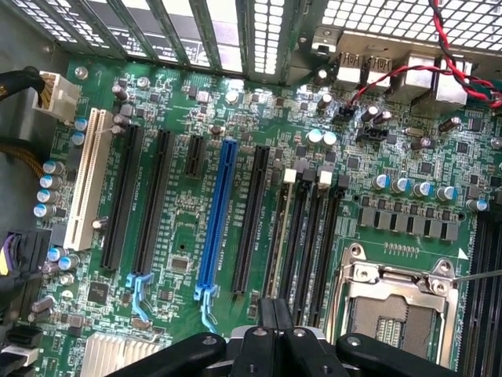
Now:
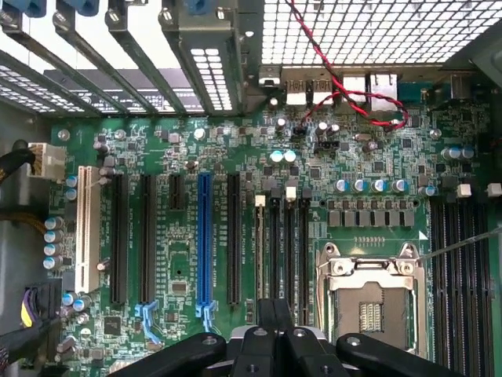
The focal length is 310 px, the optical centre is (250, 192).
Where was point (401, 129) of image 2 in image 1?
[459, 131]
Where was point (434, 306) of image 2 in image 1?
[463, 336]
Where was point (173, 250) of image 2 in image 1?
[180, 221]
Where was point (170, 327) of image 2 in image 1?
[162, 306]
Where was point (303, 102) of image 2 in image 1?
[357, 80]
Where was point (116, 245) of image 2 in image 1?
[118, 204]
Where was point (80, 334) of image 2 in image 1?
[61, 295]
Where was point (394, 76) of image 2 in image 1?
[469, 65]
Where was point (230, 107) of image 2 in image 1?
[273, 71]
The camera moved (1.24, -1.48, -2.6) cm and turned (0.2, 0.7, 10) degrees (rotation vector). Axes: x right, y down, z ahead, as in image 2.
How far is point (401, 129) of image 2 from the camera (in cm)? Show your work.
Same point in image 1: (459, 131)
Lens distortion: small
With the camera's turn undone = (459, 131) rotated by (-0.2, -0.7, -10) degrees = (440, 98)
Disparity in x = 440 - 401 = 39 px
Pixels from centre = 440 - 250 = 190 px
Depth = (focal length * move right - pixels from centre * move ahead) / disparity = (310 * 1.24 - 190 * (-2.6)) / 39 = (384.4 - (-494)) / 39 = 878.4 / 39 = 22.5 cm
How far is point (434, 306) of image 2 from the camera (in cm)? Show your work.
Same point in image 1: (463, 336)
Lens distortion: small
With the camera's turn undone = (463, 336) rotated by (-0.2, -0.7, -10) degrees = (479, 297)
Disparity in x = 479 - 434 = 45 px
Pixels from centre = 479 - 250 = 229 px
Depth = (focal length * move right - pixels from centre * move ahead) / disparity = (310 * 1.24 - 229 * (-2.6)) / 45 = (384.4 - (-595.4)) / 45 = 979.8 / 45 = 21.8 cm
